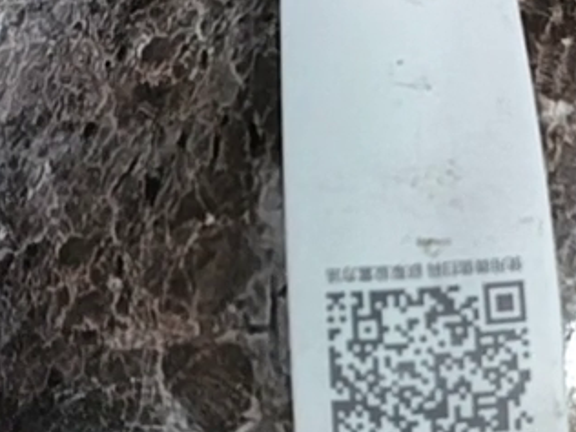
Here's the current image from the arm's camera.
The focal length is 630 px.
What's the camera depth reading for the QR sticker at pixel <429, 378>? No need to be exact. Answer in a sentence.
Its depth is about 7 cm.
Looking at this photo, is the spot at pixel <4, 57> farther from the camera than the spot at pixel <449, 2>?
yep
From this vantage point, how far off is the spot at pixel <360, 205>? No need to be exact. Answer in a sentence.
The spot at pixel <360, 205> sits about 8 cm away.
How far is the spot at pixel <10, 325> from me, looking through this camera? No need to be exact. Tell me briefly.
11 cm or so.
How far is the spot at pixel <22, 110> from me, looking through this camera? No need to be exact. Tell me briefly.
Maybe 12 cm.
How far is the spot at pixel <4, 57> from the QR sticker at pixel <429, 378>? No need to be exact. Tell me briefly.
~10 cm
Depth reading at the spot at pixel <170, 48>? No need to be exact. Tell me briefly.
Close to 11 cm.
